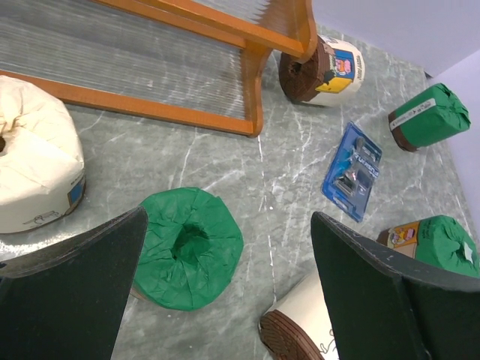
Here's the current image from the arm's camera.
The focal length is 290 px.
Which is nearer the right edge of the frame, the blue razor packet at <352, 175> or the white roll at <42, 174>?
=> The blue razor packet
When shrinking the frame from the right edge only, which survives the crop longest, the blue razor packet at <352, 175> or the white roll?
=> The white roll
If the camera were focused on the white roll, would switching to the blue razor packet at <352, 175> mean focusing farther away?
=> Yes
